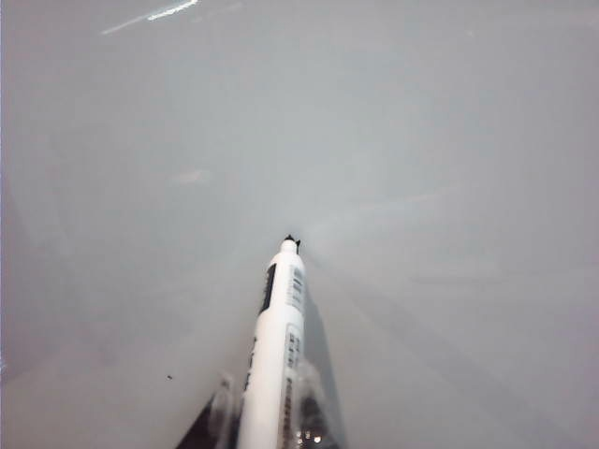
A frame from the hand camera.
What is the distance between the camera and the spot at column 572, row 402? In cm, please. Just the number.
15.7
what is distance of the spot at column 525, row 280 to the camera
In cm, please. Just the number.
16.1
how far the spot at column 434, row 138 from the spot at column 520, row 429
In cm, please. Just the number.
11.5
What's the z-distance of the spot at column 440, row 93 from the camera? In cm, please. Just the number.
16.5
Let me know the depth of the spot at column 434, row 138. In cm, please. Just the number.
16.5
